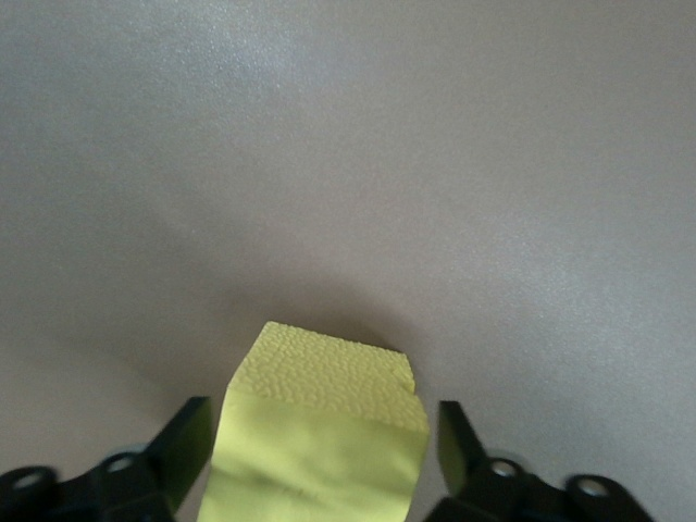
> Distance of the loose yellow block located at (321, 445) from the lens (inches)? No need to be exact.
It's roughly 5 in from the lens.
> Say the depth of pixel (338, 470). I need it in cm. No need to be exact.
12 cm.
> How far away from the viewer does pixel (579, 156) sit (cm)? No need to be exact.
16 cm, roughly.
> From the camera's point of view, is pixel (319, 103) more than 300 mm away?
No
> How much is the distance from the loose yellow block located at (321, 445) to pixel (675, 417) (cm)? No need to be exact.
16 cm or so.
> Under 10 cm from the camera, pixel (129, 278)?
No
